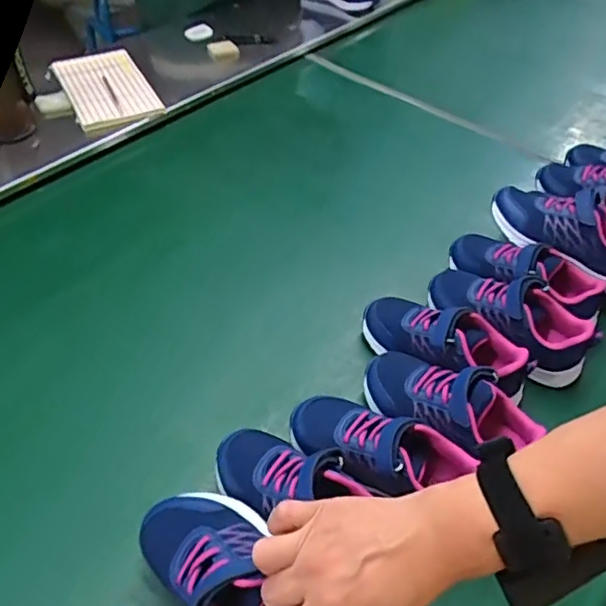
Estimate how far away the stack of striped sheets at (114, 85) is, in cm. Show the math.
Edge pixels: (50, 66), (164, 111)
True size across the line of sight ≈ 19.4 cm
Size in the image = √((164 − 50)² + (111 − 66)²) = 123 px
Focal length ≈ 580 px
Distance = focal length × true size ÷ size in the image = 580 × 19.4 ÷ 123 = 91.5 cm
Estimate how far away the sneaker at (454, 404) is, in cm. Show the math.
Edge pixels: (370, 362), (541, 437)
True size across the line of sight ≈ 16.8 cm
Size in the image = √((541 − 370)² + (437 − 362)²) = 187 px
Distance = focal length × true size ÷ size in the image = 580 × 16.8 ÷ 187 = 52.1 cm
